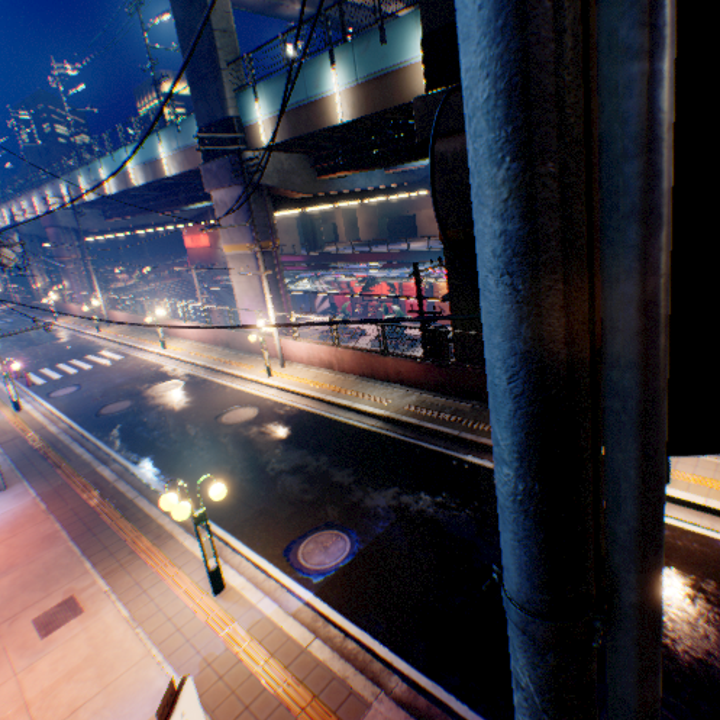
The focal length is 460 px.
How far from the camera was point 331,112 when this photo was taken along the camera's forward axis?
56.5ft

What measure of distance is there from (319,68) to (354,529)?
53.1ft

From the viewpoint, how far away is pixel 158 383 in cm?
2138

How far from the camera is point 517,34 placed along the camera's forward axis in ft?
2.24

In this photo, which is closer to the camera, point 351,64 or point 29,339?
point 351,64

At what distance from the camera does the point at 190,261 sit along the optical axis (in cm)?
6490

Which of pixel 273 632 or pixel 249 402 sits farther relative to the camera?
pixel 249 402

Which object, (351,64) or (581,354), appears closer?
(581,354)

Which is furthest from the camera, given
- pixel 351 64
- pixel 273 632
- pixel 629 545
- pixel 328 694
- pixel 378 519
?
pixel 351 64

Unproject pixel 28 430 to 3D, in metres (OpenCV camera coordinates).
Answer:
(-12.07, 2.49, 17.76)

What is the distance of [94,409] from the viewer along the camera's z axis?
19.5 m

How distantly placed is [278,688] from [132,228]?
5128 cm

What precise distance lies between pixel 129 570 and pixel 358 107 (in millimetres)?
15532

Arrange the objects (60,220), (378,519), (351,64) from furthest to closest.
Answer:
(60,220) > (351,64) > (378,519)

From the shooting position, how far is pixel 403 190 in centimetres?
3077

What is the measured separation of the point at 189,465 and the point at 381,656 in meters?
8.43

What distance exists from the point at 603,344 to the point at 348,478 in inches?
448

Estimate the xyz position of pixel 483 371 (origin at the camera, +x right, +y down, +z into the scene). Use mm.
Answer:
(3702, 295, 13809)

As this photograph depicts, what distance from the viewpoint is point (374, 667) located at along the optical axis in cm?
727

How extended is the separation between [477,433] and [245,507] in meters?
6.14

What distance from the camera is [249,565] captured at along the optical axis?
9665 mm

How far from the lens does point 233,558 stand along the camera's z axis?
9938 mm

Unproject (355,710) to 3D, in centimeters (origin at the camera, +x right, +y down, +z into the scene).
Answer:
(-4, 457, 655)
